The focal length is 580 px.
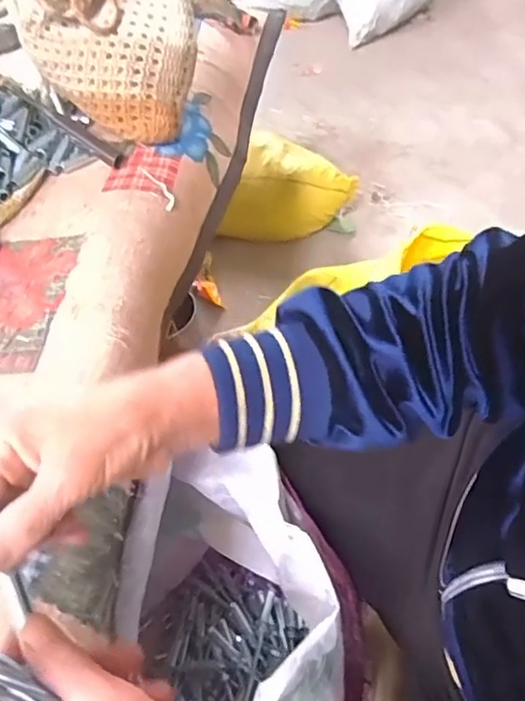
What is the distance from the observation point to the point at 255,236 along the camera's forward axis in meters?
1.349

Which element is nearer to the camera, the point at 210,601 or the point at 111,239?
the point at 111,239

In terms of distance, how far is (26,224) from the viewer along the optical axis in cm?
57.3

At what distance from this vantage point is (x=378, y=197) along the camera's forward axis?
4.730 feet

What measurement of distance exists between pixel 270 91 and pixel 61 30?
124.2 centimetres

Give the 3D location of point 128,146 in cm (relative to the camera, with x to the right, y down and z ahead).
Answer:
(-14.8, -22.2, 63.9)

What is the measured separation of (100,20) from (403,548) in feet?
1.928

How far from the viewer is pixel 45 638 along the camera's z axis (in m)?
0.252

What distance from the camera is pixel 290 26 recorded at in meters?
2.100

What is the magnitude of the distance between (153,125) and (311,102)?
1.251m

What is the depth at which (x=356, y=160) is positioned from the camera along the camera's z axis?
159.4 cm

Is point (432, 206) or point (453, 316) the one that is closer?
point (453, 316)

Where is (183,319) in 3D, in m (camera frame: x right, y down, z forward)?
(-0.151, -0.057, 1.097)

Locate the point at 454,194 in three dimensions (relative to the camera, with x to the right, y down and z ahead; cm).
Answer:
(47.9, -38.6, 148.2)

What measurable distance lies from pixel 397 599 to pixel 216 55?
70.8cm

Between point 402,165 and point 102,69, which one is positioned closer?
point 102,69

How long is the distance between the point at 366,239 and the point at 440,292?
107.4 cm

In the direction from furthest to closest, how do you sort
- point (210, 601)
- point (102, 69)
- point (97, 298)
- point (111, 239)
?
point (210, 601), point (102, 69), point (111, 239), point (97, 298)

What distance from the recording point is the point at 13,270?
522mm

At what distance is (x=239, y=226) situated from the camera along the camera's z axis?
1.323 m

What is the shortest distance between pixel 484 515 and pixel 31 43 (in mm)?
637

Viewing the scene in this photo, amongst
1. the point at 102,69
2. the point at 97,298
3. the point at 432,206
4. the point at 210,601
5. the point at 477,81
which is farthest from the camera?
the point at 477,81

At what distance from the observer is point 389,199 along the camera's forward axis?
1449mm
